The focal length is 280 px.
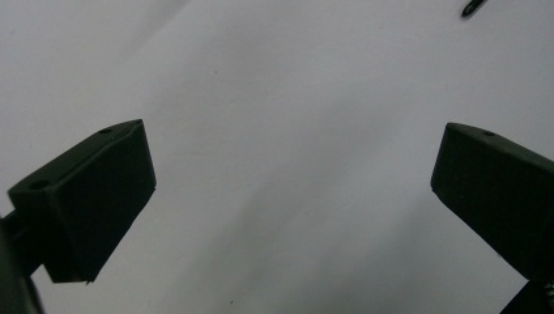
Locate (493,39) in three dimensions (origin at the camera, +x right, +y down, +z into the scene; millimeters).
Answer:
(125, -68, 163)

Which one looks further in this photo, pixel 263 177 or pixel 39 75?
pixel 39 75

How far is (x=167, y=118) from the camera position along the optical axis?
18.3 centimetres

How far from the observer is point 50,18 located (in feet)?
0.689

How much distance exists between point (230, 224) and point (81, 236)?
0.358ft

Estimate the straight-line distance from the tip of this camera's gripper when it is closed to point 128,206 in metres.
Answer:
0.058

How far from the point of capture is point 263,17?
18.6 centimetres

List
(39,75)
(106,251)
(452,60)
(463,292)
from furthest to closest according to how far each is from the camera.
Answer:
(39,75), (452,60), (463,292), (106,251)

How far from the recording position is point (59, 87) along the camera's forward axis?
199 mm

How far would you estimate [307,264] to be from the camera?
156 millimetres

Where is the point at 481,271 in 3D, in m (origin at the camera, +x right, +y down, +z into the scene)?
(0.105, 0.058, 0.144)

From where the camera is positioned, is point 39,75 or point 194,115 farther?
point 39,75

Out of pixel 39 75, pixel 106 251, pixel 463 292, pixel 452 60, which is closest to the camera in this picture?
pixel 106 251

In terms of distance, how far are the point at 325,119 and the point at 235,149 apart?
0.057 m

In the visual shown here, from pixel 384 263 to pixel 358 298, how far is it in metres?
0.023

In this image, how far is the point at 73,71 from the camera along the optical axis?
0.199 metres

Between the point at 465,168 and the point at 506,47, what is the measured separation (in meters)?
0.132

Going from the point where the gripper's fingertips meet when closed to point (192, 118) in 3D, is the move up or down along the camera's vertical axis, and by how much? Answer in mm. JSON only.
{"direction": "up", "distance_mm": 20}

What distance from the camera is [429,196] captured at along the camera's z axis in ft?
0.504

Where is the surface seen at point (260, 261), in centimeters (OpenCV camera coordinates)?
(-0.9, 5.8, 16.0)

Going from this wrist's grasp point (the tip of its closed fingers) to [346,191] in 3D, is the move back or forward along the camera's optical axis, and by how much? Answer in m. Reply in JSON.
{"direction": "forward", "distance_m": 0.052}

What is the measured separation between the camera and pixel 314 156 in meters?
0.166

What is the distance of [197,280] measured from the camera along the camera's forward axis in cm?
16.3

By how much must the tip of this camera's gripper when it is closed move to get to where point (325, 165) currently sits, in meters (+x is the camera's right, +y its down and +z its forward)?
(0.024, 0.009, 0.056)

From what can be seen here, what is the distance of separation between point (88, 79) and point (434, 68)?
0.743 feet

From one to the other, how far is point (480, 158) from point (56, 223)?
100 mm

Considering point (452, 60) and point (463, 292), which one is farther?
point (452, 60)
